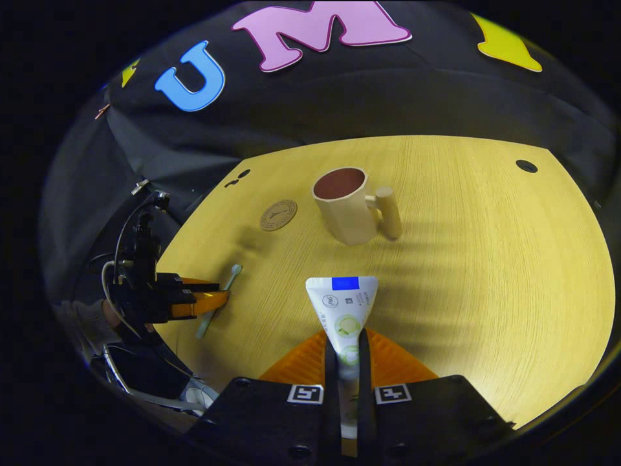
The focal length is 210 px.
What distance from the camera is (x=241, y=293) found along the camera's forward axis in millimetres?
337

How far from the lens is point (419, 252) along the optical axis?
25.3cm

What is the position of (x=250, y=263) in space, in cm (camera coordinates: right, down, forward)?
(-11.6, 6.4, 38.0)

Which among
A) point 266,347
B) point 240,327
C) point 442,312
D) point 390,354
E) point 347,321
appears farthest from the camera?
point 240,327

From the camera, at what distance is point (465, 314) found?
0.170 m

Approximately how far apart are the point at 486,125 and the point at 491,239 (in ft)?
1.235

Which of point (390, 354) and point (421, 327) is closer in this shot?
point (390, 354)

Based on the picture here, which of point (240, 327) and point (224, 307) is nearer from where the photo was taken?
point (240, 327)

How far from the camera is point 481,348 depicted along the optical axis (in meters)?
0.133

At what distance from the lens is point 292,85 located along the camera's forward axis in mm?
408

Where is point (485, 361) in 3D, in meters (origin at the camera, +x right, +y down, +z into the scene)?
(0.178, 0.159, 0.119)

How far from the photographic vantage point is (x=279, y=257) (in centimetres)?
35.7

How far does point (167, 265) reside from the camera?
58.2 centimetres

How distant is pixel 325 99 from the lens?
440 millimetres

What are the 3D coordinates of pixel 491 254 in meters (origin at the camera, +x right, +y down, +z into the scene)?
(0.236, 0.030, 0.197)

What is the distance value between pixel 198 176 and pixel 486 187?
1.081 m

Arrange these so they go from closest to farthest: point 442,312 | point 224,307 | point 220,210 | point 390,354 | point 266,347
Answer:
point 390,354, point 442,312, point 266,347, point 224,307, point 220,210

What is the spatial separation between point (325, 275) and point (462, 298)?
189 millimetres

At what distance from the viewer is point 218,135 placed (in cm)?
66.9

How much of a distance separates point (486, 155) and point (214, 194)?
0.876 meters

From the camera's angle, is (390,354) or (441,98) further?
(441,98)

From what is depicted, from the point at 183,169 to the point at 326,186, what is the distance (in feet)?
2.916

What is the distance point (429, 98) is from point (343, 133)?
283mm
